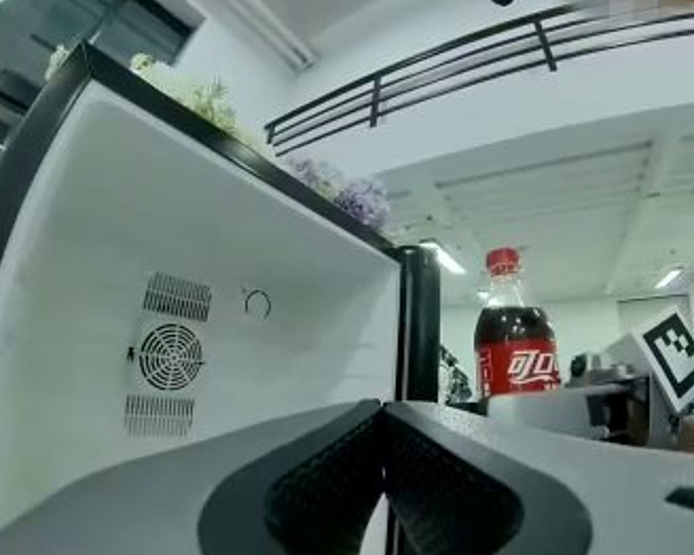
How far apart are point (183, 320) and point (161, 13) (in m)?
4.534

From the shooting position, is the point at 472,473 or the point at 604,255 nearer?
the point at 472,473

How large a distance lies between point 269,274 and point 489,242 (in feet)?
12.083

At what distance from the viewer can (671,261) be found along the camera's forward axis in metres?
3.150

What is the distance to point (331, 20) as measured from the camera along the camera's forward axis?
3.521 m

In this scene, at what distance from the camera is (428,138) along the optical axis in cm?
218.5

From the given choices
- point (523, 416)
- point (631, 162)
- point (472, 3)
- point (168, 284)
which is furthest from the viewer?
point (472, 3)

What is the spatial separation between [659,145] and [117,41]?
5.149m

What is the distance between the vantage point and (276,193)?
0.893 feet

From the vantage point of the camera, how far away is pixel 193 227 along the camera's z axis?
31.4 centimetres

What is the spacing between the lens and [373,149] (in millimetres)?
2505

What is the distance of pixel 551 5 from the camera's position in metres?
1.882

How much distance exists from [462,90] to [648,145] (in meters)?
1.550

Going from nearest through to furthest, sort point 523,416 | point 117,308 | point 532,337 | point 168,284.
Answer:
1. point 523,416
2. point 532,337
3. point 117,308
4. point 168,284

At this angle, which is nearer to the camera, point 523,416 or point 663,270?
point 523,416

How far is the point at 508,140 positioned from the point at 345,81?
2.181 m

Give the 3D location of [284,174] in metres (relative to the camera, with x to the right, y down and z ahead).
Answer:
(-0.058, -0.092, 0.280)

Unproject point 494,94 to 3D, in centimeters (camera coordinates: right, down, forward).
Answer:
(105.8, -134.2, 195.6)

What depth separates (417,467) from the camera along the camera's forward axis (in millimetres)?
90

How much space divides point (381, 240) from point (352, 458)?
1.079ft

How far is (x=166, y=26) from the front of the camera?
2.979m

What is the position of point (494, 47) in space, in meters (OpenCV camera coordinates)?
(1.176, -1.894, 2.065)

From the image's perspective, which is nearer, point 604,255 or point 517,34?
point 517,34
